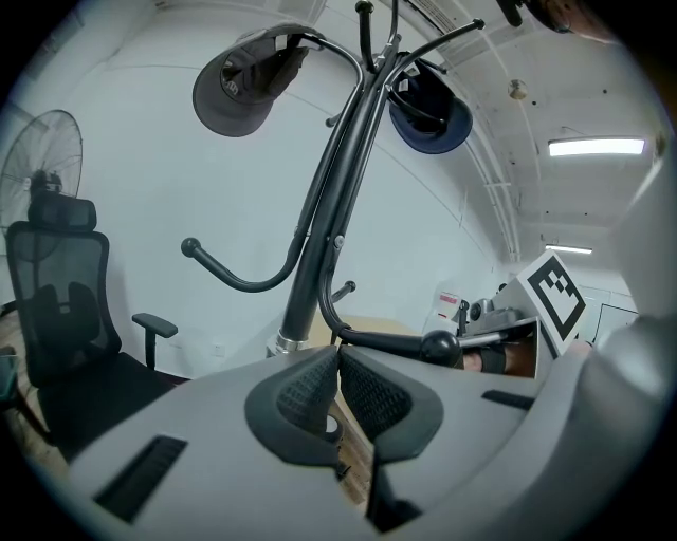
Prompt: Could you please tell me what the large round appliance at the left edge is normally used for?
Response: It is a fan, normally used to move air and keep people cool.

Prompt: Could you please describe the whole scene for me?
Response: A dark metal coat rack with curved arms stands in the middle of a white-walled room, with a grey cap and a dark blue cap hanging from it. A black mesh office chair and a large fan are on the left, and a black-and-white square marker is on the right. The dark jaws of a gripper are visible at the bottom.

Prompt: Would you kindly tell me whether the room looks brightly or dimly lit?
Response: Brightly lit.

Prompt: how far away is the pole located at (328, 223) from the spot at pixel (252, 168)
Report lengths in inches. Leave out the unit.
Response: 39

